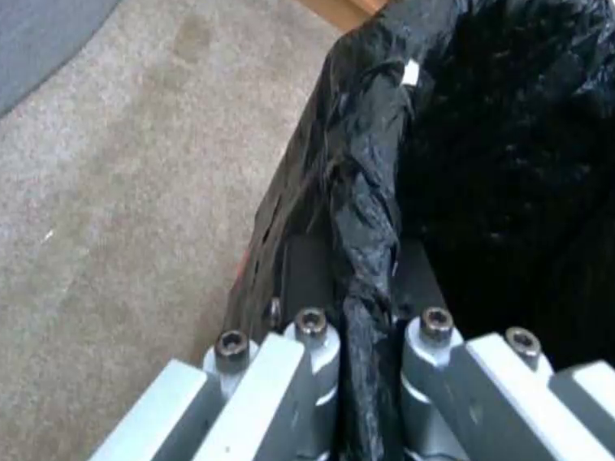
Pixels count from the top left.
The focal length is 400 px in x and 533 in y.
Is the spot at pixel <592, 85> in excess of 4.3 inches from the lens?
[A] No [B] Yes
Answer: B
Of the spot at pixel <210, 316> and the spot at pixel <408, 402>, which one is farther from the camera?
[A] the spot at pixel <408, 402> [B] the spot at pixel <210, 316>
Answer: B
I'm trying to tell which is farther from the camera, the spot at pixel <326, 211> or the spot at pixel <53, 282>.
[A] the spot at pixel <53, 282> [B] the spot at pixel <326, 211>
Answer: A
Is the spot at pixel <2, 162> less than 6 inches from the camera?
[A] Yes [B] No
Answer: B
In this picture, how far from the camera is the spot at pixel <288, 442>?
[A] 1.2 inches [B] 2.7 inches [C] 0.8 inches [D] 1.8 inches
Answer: B
